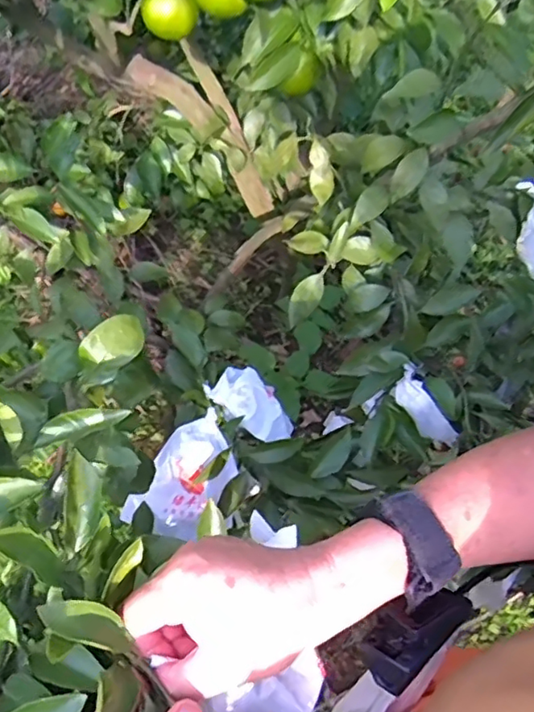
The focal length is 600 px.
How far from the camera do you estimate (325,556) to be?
0.307 meters

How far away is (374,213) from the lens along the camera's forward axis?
0.717m

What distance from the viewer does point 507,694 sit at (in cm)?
26.5

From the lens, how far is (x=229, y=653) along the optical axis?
0.283m

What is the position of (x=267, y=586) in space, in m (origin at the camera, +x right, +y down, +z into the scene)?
(0.000, 0.116, 0.289)

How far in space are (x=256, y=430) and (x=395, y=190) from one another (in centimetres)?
33.8

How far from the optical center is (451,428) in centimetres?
72.1

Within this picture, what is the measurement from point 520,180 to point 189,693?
776 mm

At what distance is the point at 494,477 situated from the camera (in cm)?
33.9

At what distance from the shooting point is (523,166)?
805 mm

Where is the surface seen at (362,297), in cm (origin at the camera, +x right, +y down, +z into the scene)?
(11.5, -6.8, 73.6)

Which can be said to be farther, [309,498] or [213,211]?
[213,211]

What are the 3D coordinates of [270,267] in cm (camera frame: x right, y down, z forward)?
(0.7, -22.7, 160.4)

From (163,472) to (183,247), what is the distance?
104.4 cm

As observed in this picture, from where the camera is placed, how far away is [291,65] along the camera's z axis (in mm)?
727

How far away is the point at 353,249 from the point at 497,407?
253 mm

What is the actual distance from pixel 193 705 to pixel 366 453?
462mm

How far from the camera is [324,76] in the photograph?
0.754m

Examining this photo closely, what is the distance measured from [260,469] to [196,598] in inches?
16.97

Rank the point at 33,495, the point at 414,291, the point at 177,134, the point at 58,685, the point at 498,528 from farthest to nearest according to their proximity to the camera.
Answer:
the point at 177,134, the point at 414,291, the point at 33,495, the point at 498,528, the point at 58,685

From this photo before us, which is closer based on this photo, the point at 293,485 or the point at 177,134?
the point at 293,485

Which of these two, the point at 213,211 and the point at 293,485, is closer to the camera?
the point at 293,485

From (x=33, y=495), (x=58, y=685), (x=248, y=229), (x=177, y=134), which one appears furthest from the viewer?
(x=248, y=229)
